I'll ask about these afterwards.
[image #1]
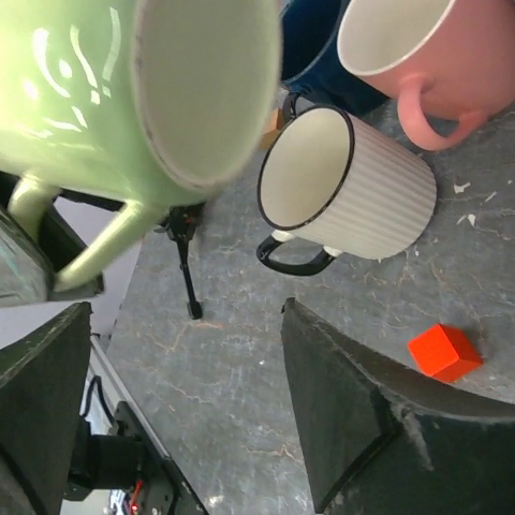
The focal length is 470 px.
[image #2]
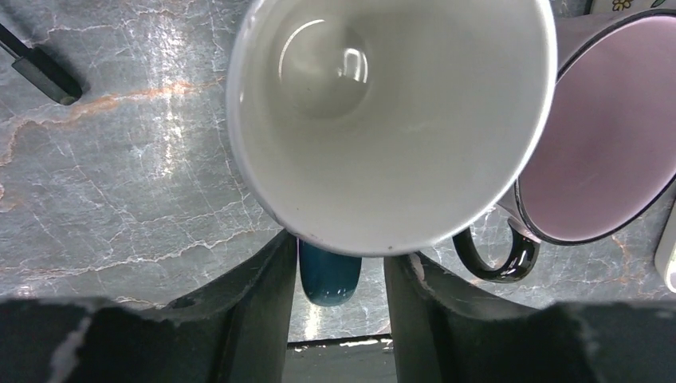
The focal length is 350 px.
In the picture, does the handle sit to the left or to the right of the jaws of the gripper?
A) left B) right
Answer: B
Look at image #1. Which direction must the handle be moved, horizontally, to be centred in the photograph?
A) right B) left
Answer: B
